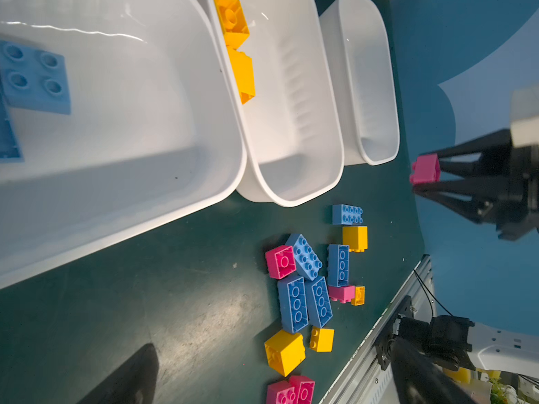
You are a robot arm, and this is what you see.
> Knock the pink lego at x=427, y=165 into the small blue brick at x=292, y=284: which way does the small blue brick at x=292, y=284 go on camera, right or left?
left
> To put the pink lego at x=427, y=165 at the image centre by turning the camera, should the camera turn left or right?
right
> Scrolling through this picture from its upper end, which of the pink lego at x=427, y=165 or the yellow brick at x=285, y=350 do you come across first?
the pink lego
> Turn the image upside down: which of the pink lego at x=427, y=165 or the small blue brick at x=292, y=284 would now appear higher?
the small blue brick
